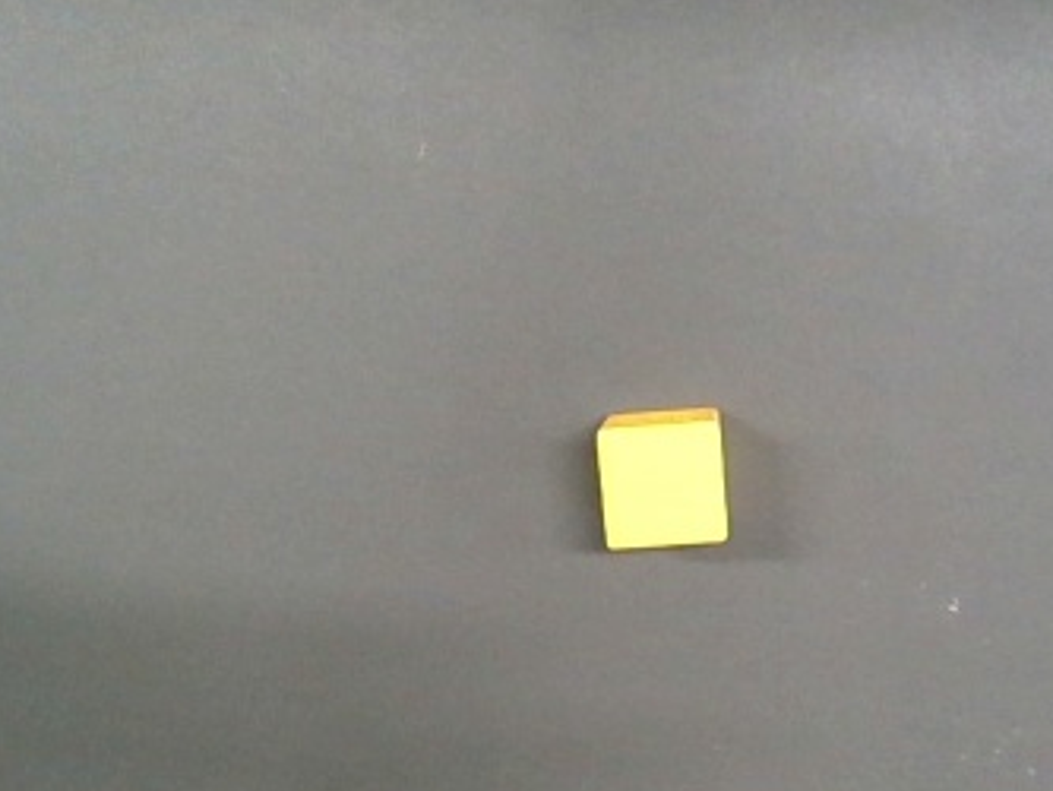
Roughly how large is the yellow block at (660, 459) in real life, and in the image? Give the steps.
Real size ~ 5.4 cm
Edge pixels: (657, 413), (667, 546)
Apparent size = sqrt((667 - 657)**2 + (546 - 413)**2) = 133 px
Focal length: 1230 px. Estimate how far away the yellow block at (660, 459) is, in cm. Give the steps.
Distance = focal length * real size / apparent size = 1230 * 5.4 / 133 = 49.9 cm
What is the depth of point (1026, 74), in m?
0.514
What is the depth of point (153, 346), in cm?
55.0
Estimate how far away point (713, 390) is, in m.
0.543
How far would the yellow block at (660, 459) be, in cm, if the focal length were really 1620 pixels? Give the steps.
Distance = focal length * real size / apparent size = 1620 * 5.4 / 133 = 65.8 cm
